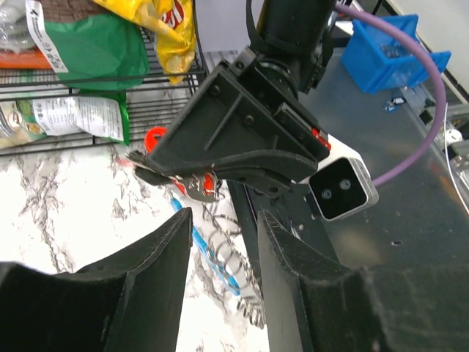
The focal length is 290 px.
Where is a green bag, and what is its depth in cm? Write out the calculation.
Pixel: (86, 43)
Edge pixels: (37, 45), (144, 45)
Apparent size = 144 - 37 = 107 px
Physical size ~ 14.0 cm
Distance = focal length * physical size / apparent size = 290 * 14.0 / 107 = 37.9 cm
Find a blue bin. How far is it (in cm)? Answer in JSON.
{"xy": [377, 61], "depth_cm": 67.0}
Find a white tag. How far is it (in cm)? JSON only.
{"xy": [34, 16], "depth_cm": 34.2}
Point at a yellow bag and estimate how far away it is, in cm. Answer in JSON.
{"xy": [166, 17], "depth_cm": 44.6}
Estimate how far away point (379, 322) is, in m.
0.030
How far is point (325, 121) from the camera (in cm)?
68.2
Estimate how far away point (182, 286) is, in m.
0.118
